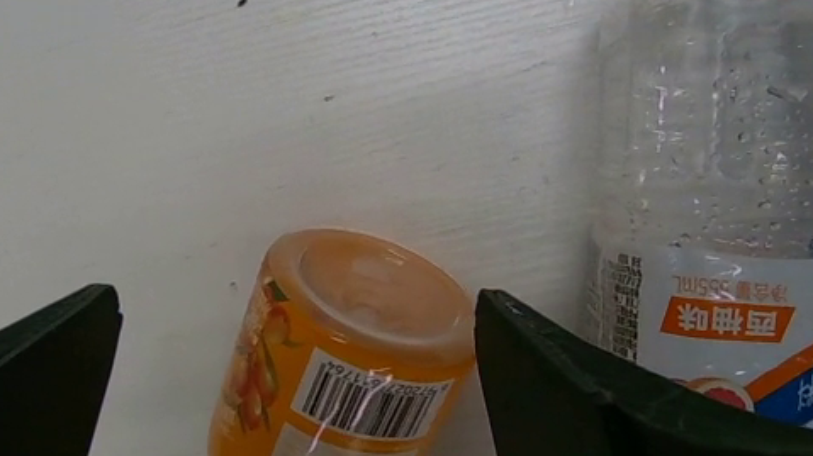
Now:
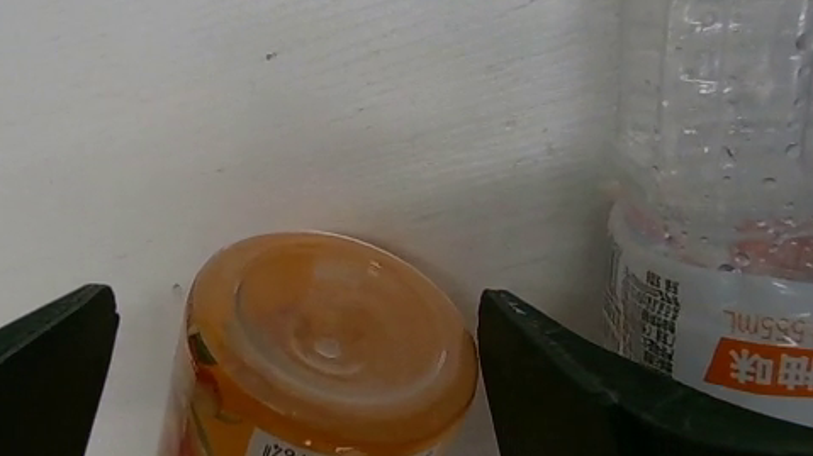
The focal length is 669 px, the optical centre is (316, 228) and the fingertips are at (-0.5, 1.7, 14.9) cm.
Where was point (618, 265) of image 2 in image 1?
[598, 262]
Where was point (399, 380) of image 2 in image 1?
[422, 332]
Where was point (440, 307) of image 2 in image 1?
[453, 289]
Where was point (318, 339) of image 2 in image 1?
[359, 305]
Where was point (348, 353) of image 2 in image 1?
[382, 316]
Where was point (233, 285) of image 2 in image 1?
[298, 254]
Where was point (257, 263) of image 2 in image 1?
[315, 244]
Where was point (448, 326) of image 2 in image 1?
[459, 302]
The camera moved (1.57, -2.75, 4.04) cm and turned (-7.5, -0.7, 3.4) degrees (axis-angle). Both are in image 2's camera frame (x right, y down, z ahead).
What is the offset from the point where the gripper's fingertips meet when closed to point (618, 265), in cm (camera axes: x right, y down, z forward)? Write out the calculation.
In image 1: (598, 262)
Lens distortion: small
Without the rotation = (598, 262) rotated by (7.5, 0.7, -3.4) degrees = (608, 157)
Shift in y = 157 - 265 = -108 px
Pixels from centre = 157 - 228 = -71 px
Depth = (focal length × move down - pixels from centre × move ahead) / shift = (669 × (-2.75) - (-71) × 4.04) / (-108) = (-1839.75 - (-286.84)) / (-108) = -1552.91 / (-108) = 14.4 cm
Right of the camera = (x - centre x) × depth / focal length = (618 - 316) × 14.4 / 669 = 6.5 cm
Down from the camera = (y - centre y) × depth / focal length = (265 - 228) × 14.4 / 669 = 0.8 cm
Offset = (right, down, depth) - fingertips = (6.5, 0.8, 14.4) - (-0.5, 1.7, 14.9) = (7.0, -0.9, -0.5) cm
Between the fingers? no
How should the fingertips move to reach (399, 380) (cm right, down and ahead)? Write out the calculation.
In image 1: (422, 332)
Lens distortion: small
Without the rotation = (422, 332) rotated by (7.5, 0.7, -3.4) degrees = (433, 237)
Shift in y = 237 - 380 = -143 px
Pixels from centre = 237 - 228 = 9 px
Depth = (focal length × move down - pixels from centre × move ahead) / shift = (669 × (-2.75) - 9 × 4.04) / (-143) = (-1839.75 - 36.36) / (-143) = -1876.11 / (-143) = 13.1 cm
Right of the camera = (x - centre x) × depth / focal length = (399 - 316) × 13.1 / 669 = 1.6 cm
Down from the camera = (y - centre y) × depth / focal length = (380 - 228) × 13.1 / 669 = 3.0 cm
Offset = (right, down, depth) - fingertips = (1.6, 3.0, 13.1) - (-0.5, 1.7, 14.9) = (2.1, 1.3, -1.8) cm
Between the fingers? maybe
